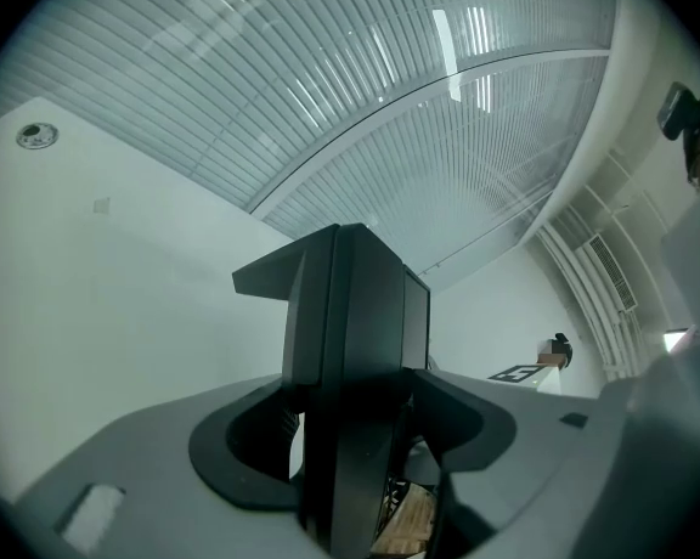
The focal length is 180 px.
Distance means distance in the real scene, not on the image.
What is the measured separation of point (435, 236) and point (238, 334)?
98.5 cm

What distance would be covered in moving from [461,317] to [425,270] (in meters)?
1.204

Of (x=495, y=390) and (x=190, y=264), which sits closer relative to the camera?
(x=495, y=390)

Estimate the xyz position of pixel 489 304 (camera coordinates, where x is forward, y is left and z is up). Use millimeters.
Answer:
(1958, -1740, -304)

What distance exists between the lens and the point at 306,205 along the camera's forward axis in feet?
1.623

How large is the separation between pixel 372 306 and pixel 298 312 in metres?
0.041

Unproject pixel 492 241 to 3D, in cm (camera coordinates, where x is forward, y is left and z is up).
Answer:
(138.7, -127.9, 35.2)

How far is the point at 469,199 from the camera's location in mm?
751

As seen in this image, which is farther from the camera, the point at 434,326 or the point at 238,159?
the point at 434,326

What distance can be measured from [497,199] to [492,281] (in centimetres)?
160.1

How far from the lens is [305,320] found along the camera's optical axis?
9.6 cm

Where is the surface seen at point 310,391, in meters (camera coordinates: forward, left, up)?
(0.085, 0.021, -0.058)

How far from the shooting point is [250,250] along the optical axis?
1.153 ft

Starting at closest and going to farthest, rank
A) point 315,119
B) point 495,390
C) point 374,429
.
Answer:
point 495,390 < point 374,429 < point 315,119

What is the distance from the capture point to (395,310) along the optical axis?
0.113m

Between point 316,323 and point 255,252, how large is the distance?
1.104 feet

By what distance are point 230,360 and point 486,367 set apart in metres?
2.607

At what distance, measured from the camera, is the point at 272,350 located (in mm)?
280

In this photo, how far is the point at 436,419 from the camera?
7.9 centimetres

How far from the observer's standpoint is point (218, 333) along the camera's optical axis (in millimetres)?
208

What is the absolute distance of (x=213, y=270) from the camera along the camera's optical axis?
0.249 m

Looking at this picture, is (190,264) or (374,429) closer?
(374,429)

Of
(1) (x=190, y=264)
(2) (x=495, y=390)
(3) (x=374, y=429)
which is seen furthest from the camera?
(1) (x=190, y=264)
